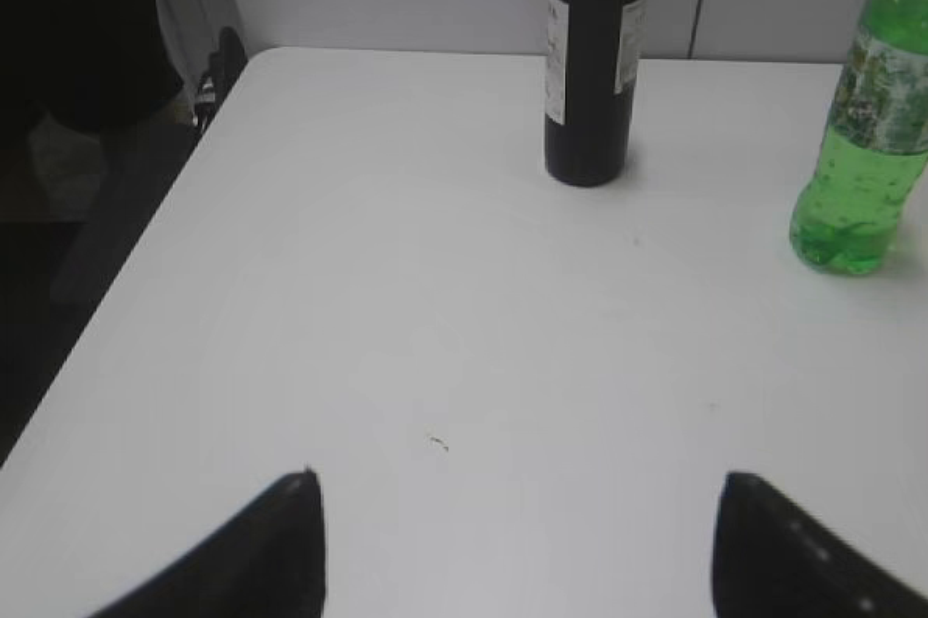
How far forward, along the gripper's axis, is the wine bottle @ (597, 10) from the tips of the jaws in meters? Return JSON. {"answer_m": 0.366}
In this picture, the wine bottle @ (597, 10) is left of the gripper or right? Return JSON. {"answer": "right"}
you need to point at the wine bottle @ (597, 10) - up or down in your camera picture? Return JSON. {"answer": "up"}
